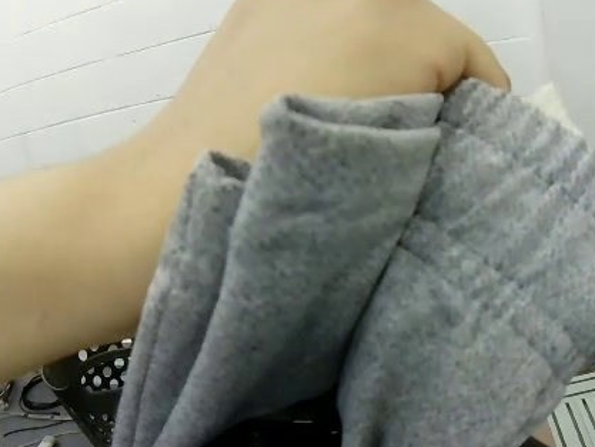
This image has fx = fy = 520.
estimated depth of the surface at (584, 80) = 1.54 metres
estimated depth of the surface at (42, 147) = 1.85 metres
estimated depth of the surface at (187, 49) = 1.66 metres
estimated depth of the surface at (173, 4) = 1.63 metres
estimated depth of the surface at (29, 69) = 1.76 metres
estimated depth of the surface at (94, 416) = 0.45 metres
